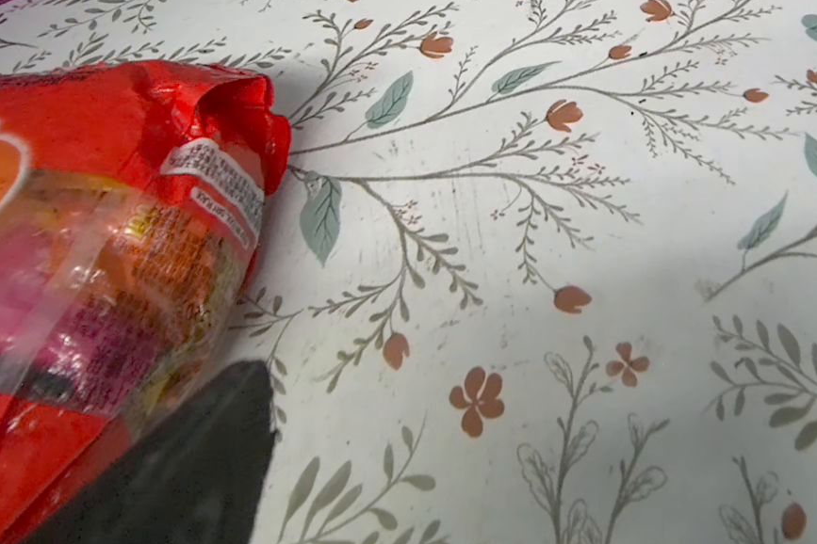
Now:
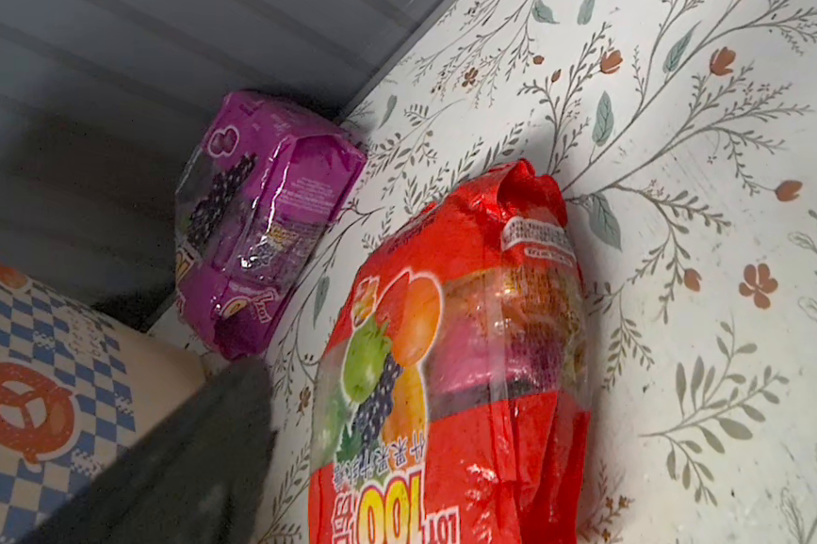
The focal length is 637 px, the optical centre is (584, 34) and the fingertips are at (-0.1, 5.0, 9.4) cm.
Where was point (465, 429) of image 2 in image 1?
out of view
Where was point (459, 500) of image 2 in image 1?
out of view
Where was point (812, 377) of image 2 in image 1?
out of view
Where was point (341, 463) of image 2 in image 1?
out of view
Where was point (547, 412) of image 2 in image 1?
[67, 448]
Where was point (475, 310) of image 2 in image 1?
[58, 232]
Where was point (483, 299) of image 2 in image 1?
[83, 224]
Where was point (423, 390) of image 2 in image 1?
out of view
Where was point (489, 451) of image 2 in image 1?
out of view
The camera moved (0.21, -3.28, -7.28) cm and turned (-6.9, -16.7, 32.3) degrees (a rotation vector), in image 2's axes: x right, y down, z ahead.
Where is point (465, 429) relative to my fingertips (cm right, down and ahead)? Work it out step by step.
Match in image 1: out of view, so can't triangulate
Estimated depth ≈ 24.6 cm
Right of the camera ≈ -4.6 cm
Down from the camera ≈ 14.4 cm
From the fingertips = (right, down, depth) − fingertips = (-4.6, 14.4, 24.6) − (-0.1, 5.0, 9.4) = (-4.5, 9.4, 15.2) cm
Between the fingers? no
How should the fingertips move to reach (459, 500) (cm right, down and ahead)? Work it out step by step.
Match in image 1: out of view, so can't triangulate
Estimated depth ≈ 23.5 cm
Right of the camera ≈ -4.6 cm
Down from the camera ≈ 16.2 cm
From the fingertips = (right, down, depth) − fingertips = (-4.6, 16.2, 23.5) − (-0.1, 5.0, 9.4) = (-4.5, 11.2, 14.1) cm
Between the fingers? no
